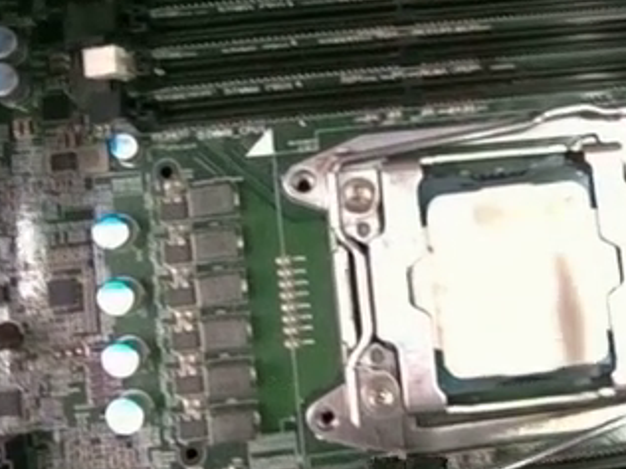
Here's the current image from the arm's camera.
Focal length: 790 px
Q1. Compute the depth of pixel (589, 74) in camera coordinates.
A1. 19.1 cm or so.

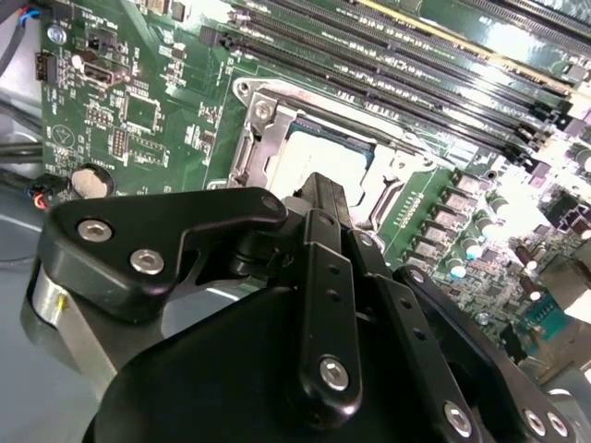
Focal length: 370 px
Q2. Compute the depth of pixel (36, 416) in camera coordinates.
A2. 14.4 cm or so.

